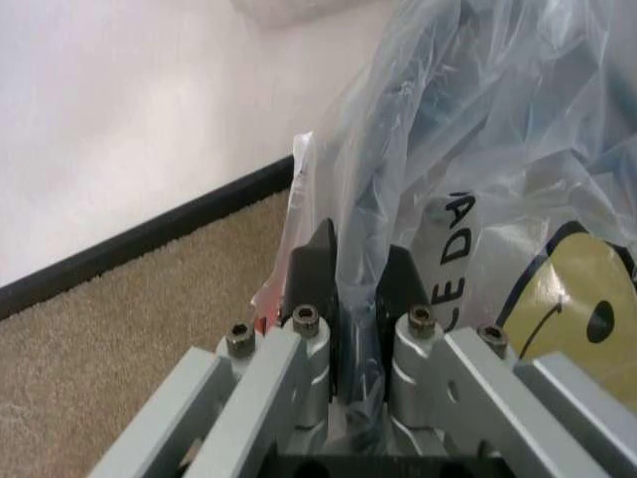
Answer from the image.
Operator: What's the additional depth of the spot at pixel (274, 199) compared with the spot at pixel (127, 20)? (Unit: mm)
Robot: 233 millimetres.
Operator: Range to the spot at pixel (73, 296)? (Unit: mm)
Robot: 459 millimetres.
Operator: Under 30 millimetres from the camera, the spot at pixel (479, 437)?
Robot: Nope.
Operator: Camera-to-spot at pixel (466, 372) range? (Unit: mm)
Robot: 73 millimetres.
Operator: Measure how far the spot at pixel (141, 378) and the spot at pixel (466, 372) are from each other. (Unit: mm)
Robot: 462 millimetres.
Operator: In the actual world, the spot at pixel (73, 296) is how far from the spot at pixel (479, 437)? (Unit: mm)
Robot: 549 millimetres.
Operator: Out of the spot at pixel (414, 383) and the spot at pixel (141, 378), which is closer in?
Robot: The spot at pixel (414, 383).
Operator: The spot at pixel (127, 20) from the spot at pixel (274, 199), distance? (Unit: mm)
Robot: 266 millimetres.
